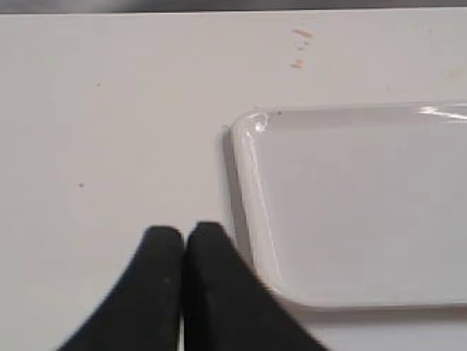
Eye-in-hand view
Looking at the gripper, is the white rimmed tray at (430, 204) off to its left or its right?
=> That's right.
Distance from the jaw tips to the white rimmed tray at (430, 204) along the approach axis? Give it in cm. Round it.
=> Estimated 28 centimeters.
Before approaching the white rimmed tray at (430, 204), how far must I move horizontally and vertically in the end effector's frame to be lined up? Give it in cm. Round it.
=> It's 15 centimeters to the right and 13 centimeters down in the gripper's frame.
